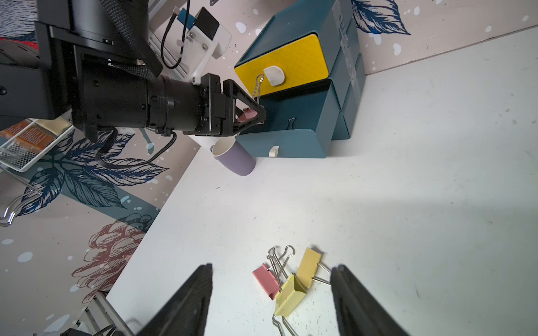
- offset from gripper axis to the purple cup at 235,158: left 0.090 m, then down 0.111 m
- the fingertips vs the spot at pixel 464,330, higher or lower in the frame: higher
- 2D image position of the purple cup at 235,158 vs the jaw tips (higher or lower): higher
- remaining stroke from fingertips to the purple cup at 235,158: 0.376 m
